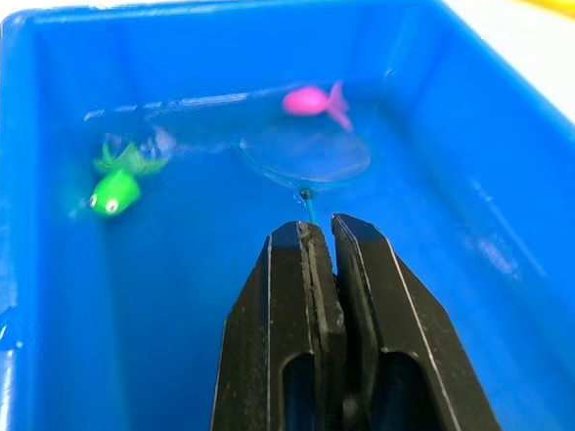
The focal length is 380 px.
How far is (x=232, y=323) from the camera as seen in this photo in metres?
0.063

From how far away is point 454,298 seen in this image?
0.565ft

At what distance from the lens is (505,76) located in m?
0.169

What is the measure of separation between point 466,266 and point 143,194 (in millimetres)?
158

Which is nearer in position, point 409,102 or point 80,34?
point 80,34

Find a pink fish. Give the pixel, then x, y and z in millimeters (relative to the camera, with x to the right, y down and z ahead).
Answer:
(313, 101), at (15, -65, 216)

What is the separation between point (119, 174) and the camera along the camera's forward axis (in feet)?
0.564

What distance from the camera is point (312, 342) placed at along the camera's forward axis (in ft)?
0.192

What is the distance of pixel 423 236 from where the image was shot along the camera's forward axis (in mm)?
189

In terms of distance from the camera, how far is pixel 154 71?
0.183 metres

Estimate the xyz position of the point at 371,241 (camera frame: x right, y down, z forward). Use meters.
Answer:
(0.016, 0.005, 0.074)

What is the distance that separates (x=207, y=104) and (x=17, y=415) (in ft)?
0.529

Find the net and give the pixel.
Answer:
(307, 152)

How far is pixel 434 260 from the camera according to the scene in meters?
0.182

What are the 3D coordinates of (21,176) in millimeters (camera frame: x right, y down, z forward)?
(-76, -11, 109)

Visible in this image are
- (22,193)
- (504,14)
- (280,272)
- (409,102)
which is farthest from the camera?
(504,14)

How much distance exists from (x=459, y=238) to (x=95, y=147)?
0.184 m

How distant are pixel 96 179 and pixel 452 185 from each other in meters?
0.178

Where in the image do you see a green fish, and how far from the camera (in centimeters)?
[115, 187], 16.7 centimeters
